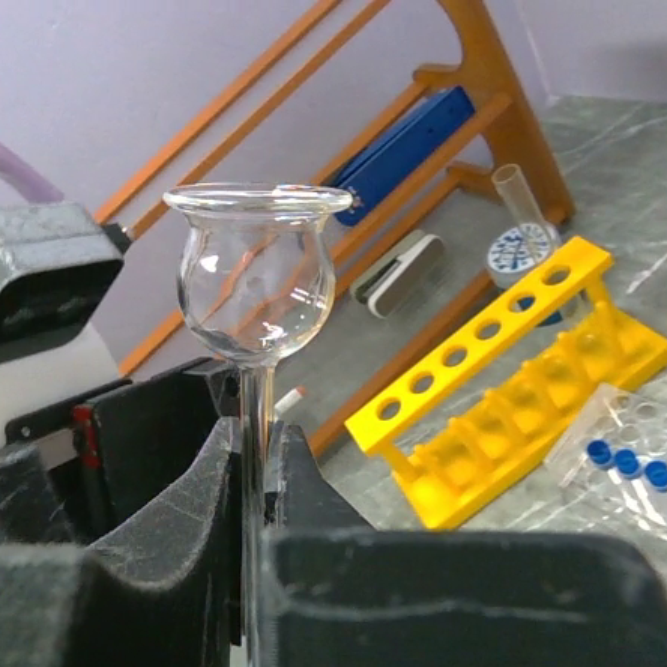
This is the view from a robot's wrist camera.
> Bucketing x into two bins where bin 0 is the left half, which does the graduated blue-capped tube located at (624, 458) fall in, column 1 or column 0?
Column 1
> After a horizontal flip of this frame, like a selfie preview, where would the graduated blue-capped tube appear: left or right?
Left
